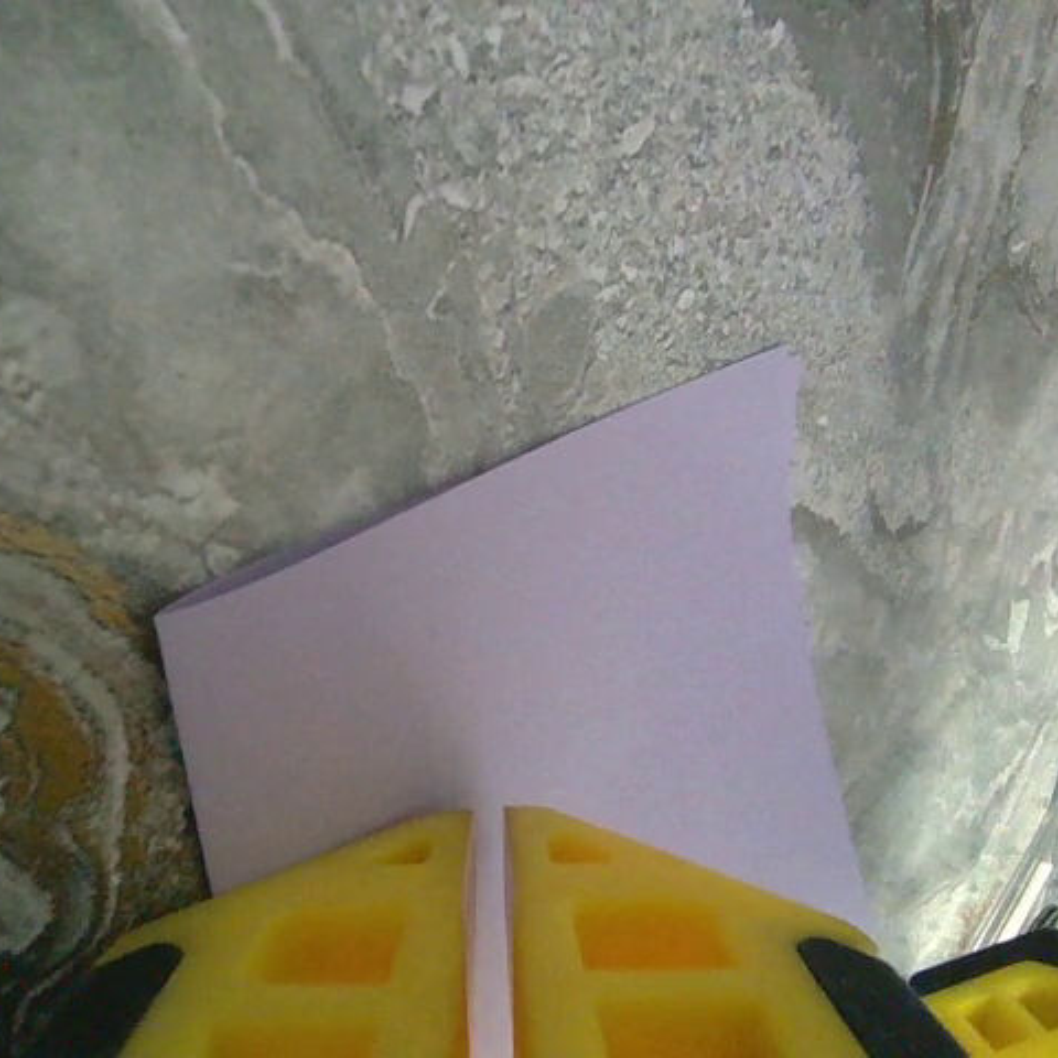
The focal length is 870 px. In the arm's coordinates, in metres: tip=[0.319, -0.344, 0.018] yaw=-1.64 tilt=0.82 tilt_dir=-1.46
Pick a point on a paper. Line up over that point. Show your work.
Paper: at (571, 633)
Where the gripper would land: (461, 841)
Offset right in the image ≈ 0.018 m
Offset up in the image ≈ 0.019 m
Image right, in the arm's axes = (cos(yaw), sin(yaw)) = (cos(-1.64), sin(-1.64)) = (-0.069, -0.998)
Image up, in the arm's axes = (-sin(yaw), cos(yaw)) = (0.998, -0.069)
Move = offset right * image right + offset up * image up = 0.018 * (-0.069, -0.998) + 0.019 * (0.998, -0.069) = (0.018, -0.019) m
Target = tip + move = (0.319, -0.344) + (0.018, -0.019) = (0.337, -0.363) m
Length of the move = sqrt(0.018^2 + (-0.019)^2) = 0.026 m
Lined up to begin with (within 0.02 m)? 0.026 >= 0.02, so no
